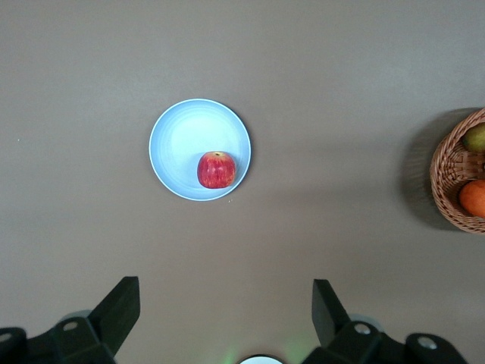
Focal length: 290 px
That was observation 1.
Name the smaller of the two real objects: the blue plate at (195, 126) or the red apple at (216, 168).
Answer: The red apple.
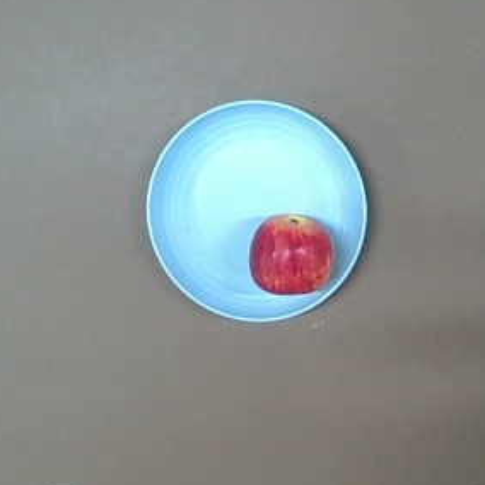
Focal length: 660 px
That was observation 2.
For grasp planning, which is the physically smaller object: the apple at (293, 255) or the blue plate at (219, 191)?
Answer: The apple.
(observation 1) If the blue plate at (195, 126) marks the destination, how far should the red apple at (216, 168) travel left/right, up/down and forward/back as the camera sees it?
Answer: Left: 45 millimeters, up: 85 millimeters and forward: 43 millimeters.
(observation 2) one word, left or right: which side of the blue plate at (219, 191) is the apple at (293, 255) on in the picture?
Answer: Right.
